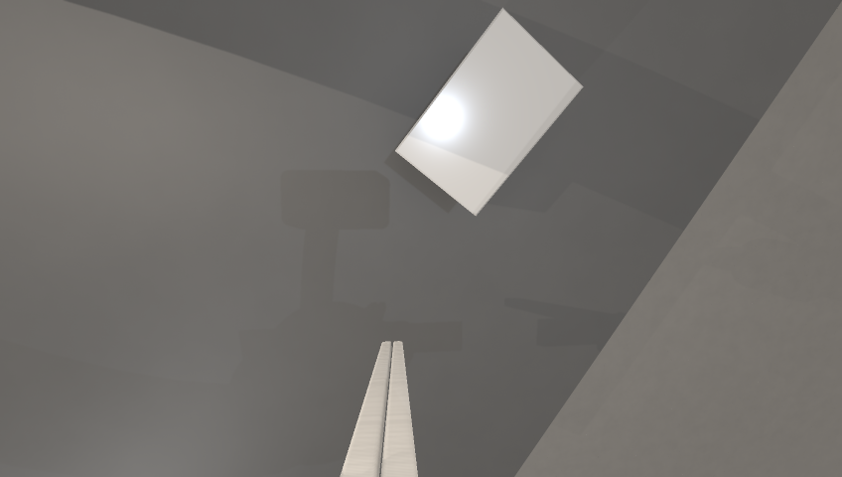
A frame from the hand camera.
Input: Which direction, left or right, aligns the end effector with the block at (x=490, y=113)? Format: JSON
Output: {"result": "right"}
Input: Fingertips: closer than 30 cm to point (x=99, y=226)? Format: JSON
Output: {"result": true}
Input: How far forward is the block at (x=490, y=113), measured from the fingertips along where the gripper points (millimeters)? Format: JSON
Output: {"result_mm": 22}
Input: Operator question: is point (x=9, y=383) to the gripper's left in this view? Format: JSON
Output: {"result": true}
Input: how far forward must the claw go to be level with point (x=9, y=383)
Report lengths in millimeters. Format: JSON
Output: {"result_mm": 78}
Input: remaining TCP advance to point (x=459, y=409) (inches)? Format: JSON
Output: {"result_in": 3.4}
